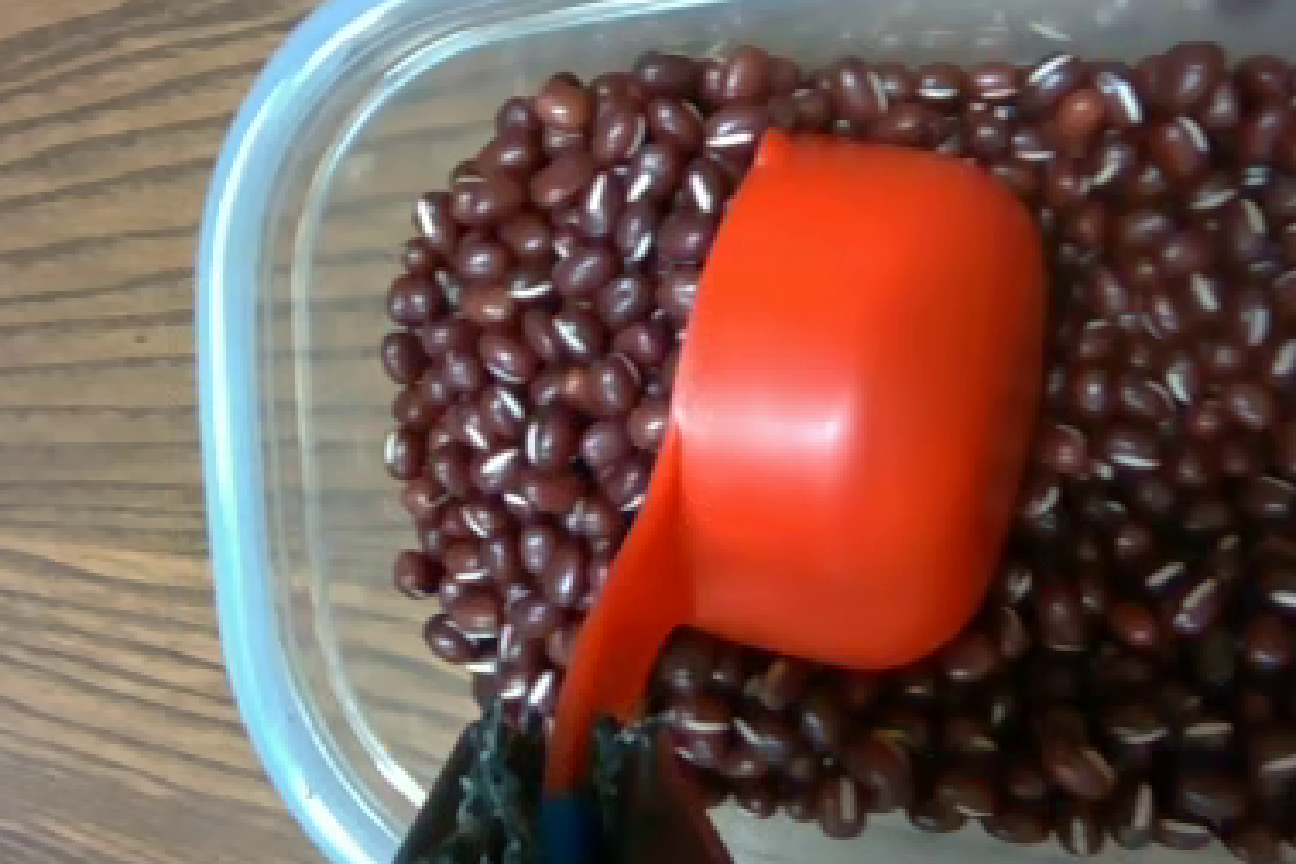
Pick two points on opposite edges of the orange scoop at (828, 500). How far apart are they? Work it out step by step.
Actual size ≈ 3.8 cm
Edge pixels: (664, 444), (995, 557)
Size in the image = √((995 - 664)² + (557 - 444)²) = 350 px
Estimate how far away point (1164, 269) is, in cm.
12.3
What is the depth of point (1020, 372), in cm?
11.9
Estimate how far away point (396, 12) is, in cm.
11.7
